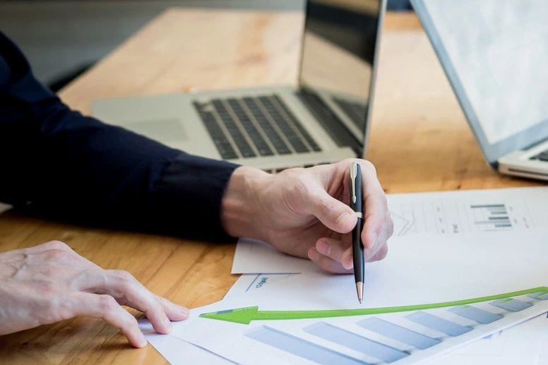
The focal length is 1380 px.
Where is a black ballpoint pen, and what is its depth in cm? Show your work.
Location: (358, 226)
Opposite edges: (356, 162), (359, 302)
Apparent span = sqrt((359 - 356)^2 + (302 - 162)^2) = 140 px
Physical span ≈ 11.6 cm
Distance = focal length * physical span / apparent span = 1380 * 11.6 / 140 = 114.3 cm
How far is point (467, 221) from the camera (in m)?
1.25
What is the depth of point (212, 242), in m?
1.25
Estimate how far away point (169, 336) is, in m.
1.06
